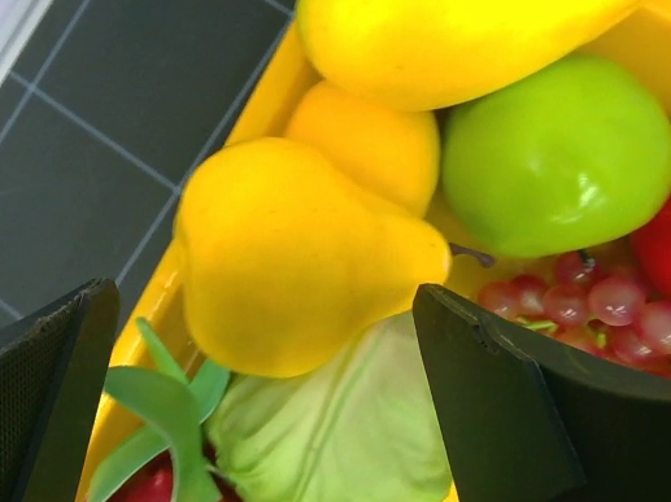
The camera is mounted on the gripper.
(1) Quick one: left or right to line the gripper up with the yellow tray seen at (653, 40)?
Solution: right
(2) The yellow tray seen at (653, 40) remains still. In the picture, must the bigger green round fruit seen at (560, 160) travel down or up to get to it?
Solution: up
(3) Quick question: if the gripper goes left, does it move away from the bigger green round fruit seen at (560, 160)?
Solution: yep
